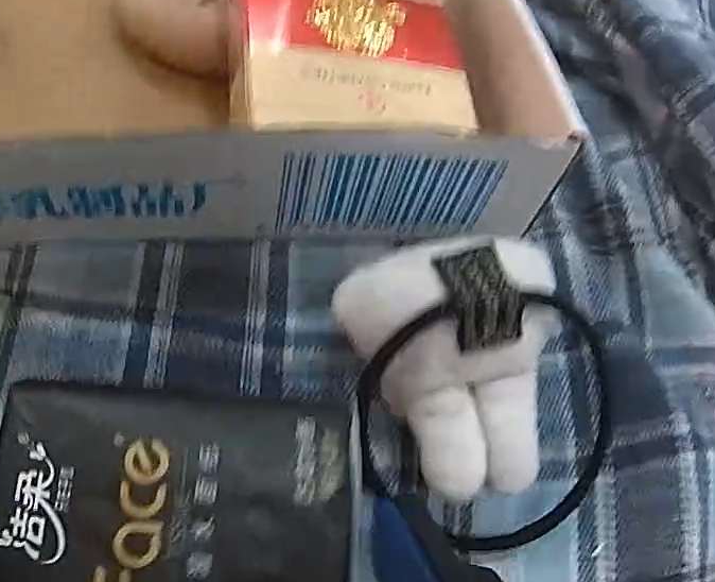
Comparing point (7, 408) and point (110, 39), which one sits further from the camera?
point (110, 39)

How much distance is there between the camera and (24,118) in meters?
0.16

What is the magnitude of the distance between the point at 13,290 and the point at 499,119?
0.13 metres

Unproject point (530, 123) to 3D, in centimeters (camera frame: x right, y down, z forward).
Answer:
(4.4, -4.0, 15.3)

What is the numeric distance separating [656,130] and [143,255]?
0.16m

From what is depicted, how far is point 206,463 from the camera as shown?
0.10 meters

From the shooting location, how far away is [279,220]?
0.14 m

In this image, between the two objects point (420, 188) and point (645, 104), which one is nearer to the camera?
point (420, 188)

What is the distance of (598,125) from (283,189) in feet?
0.39

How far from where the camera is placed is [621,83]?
0.20 m

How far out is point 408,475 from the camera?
13.1 cm

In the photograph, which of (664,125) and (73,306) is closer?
(73,306)

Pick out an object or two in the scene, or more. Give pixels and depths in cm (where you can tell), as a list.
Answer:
- red-gold carton [335,30]: 14.5 cm
- white plush hair tie [472,358]
- box [81,210]: 13.1 cm
- round beige disc [164,6]: 17.0 cm

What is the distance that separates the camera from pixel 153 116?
169 mm

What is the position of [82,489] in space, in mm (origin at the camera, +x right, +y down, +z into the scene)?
(-44, 33, 97)

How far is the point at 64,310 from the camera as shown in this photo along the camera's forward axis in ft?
0.44

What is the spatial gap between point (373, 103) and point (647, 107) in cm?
10.7

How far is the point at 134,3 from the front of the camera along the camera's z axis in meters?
0.17
